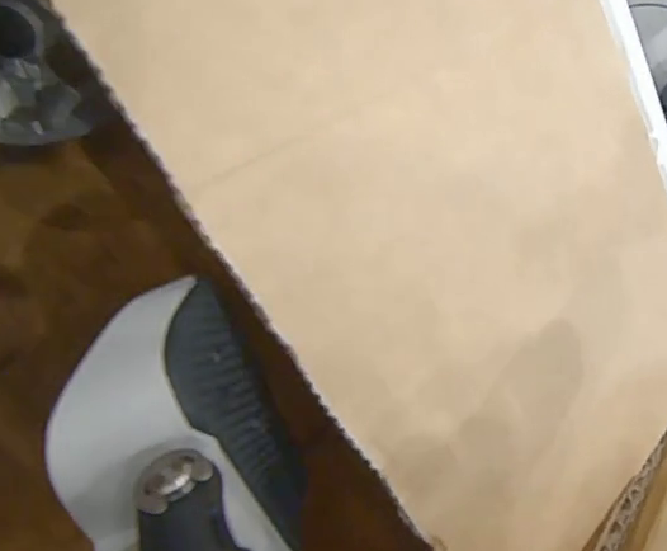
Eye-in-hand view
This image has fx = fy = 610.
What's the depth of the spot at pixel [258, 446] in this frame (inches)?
4 inches
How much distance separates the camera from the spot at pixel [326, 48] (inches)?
4 inches
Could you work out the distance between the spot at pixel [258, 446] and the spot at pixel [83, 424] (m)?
0.03 metres
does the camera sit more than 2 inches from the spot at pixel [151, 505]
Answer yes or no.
yes
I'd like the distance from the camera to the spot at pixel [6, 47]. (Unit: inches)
7 inches
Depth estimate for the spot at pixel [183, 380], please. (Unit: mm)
96 millimetres
